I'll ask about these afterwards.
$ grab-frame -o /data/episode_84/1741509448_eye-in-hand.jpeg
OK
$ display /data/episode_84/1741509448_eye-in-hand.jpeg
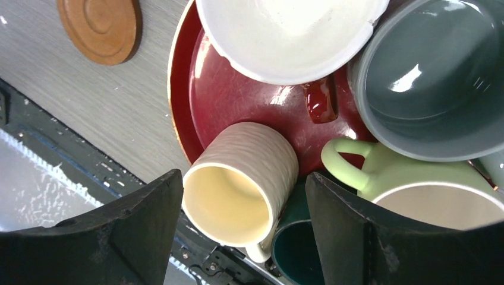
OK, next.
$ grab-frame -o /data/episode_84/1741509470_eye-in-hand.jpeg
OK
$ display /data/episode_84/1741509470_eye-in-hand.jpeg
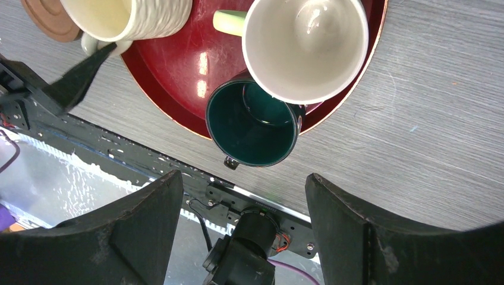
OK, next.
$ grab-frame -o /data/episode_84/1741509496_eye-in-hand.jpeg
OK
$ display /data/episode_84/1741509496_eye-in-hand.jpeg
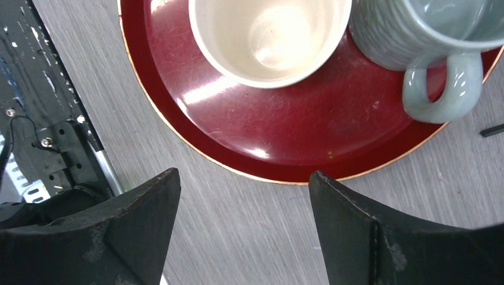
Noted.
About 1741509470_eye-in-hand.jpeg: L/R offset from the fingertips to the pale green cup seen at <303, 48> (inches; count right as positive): +2.3
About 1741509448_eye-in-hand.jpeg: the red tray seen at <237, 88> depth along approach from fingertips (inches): 5.3
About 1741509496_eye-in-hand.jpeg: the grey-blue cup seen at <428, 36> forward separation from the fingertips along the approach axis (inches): 2.0
